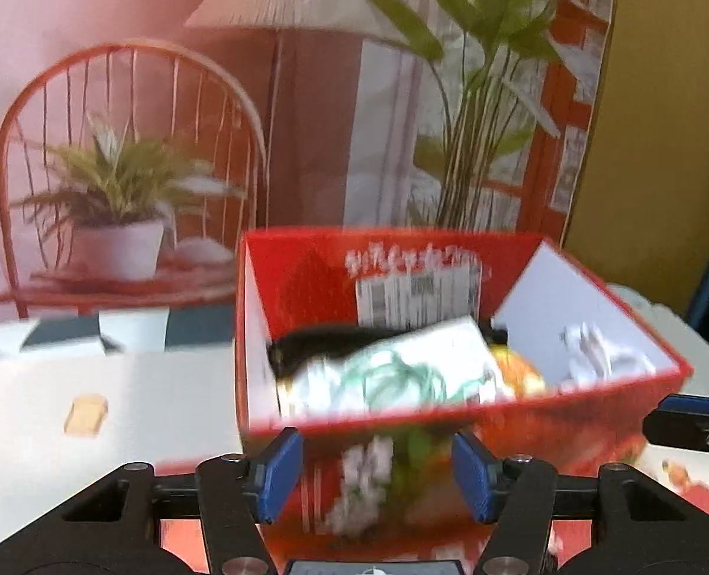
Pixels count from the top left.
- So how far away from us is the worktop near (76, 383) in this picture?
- 0.369 metres
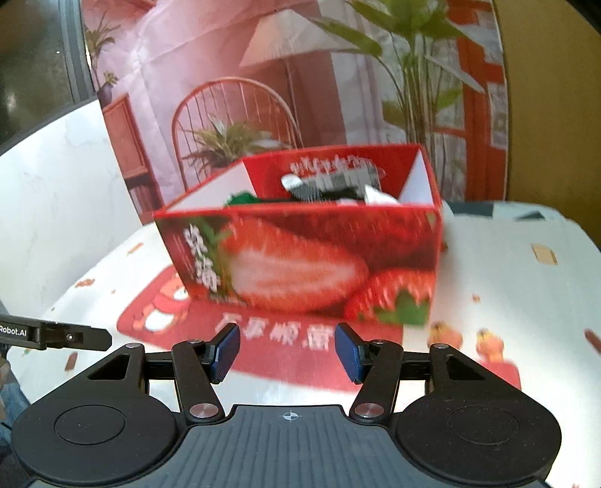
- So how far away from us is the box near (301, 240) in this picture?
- 0.244 metres
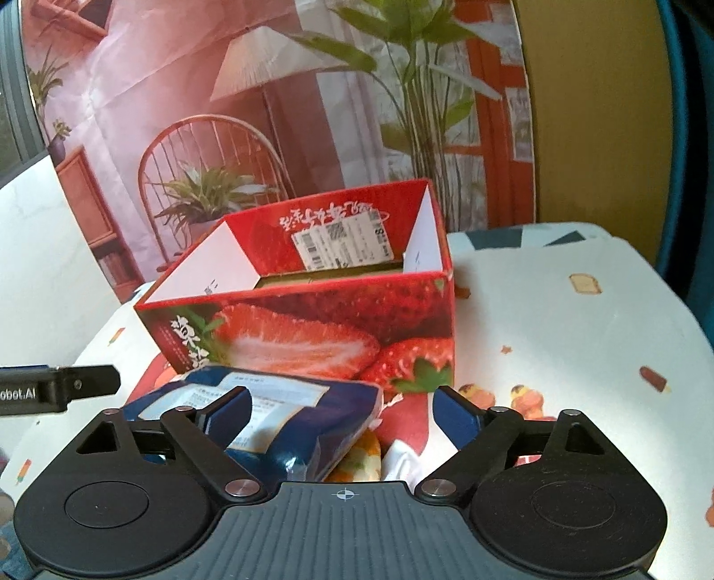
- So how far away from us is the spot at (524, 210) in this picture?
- 0.586 metres
